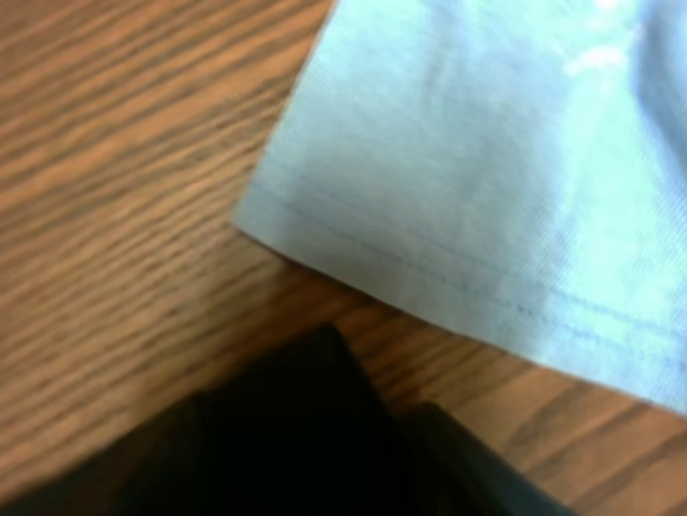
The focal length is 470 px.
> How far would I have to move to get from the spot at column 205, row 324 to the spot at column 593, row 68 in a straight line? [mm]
99 millimeters
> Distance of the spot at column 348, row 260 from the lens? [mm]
99 millimeters
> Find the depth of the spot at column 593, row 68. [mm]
103 millimeters
